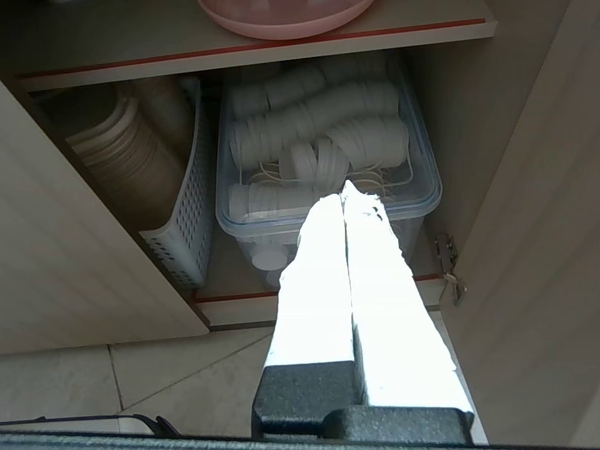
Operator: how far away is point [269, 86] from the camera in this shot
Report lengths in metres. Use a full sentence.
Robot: Measured from the camera, point [269, 86] is 0.690 m away.
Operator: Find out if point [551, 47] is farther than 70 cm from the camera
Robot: Nope
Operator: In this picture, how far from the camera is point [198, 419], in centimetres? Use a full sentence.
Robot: From where the picture was taken, point [198, 419] is about 69.2 cm away.
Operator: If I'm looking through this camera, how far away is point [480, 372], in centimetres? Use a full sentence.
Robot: From where the picture was taken, point [480, 372] is about 55.6 cm away.
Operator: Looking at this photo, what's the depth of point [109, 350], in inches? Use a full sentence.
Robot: Point [109, 350] sits 30.8 in from the camera.
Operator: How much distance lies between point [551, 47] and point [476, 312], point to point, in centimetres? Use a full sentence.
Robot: The distance separating point [551, 47] and point [476, 312] is roughly 35.1 cm.
